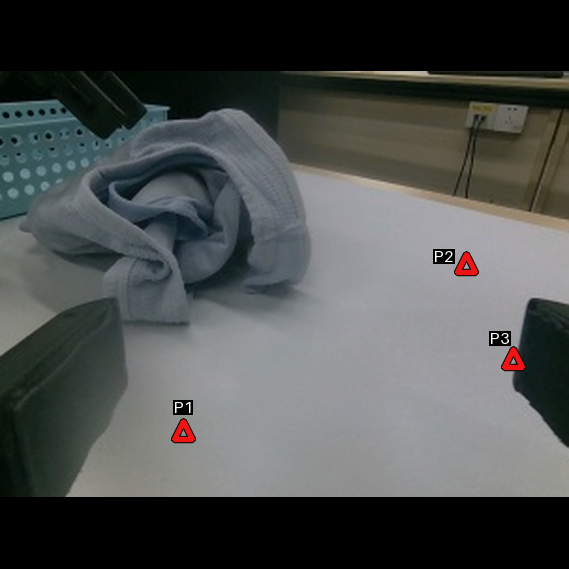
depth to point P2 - 13 inches
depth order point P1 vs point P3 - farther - point P3
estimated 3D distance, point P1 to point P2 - 10 inches
